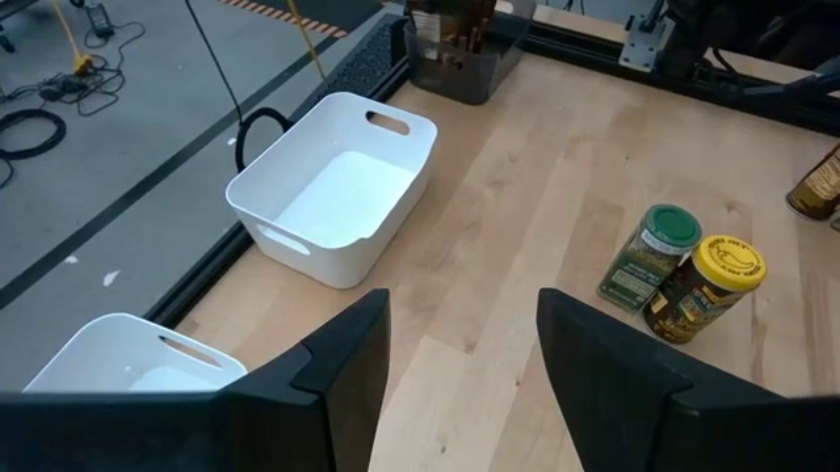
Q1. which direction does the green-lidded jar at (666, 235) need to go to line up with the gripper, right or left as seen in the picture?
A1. left

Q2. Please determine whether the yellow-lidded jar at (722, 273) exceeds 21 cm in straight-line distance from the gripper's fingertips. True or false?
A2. True

